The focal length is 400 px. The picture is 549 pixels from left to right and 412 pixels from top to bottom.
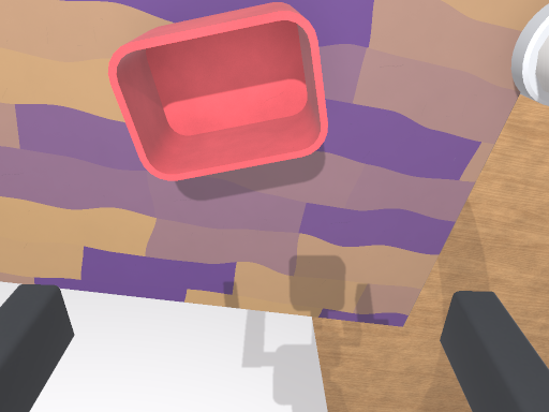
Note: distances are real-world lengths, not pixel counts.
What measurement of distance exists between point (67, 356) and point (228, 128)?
2.112 feet

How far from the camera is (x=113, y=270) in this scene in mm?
445

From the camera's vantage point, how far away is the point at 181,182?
0.394 meters

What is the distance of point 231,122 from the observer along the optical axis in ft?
1.188

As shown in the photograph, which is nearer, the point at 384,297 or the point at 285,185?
the point at 285,185

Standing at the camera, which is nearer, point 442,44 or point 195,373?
point 442,44

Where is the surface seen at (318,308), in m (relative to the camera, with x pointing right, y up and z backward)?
(0.054, -0.125, -0.488)

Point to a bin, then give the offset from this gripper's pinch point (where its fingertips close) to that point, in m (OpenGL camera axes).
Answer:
[222, 91], offset (-0.040, 0.130, -0.236)

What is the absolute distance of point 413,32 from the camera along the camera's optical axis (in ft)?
1.093

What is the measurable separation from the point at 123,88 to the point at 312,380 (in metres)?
0.734

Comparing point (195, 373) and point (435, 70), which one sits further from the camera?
point (195, 373)

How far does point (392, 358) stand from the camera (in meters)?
1.605

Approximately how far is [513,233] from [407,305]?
1.030 m

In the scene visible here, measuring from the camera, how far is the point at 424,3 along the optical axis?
32.2 centimetres

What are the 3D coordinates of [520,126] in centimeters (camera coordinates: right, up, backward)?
(69.4, 22.5, -112.4)

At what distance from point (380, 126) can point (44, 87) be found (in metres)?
0.299

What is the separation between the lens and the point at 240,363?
0.828 meters

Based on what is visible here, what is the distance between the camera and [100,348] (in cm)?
79.3
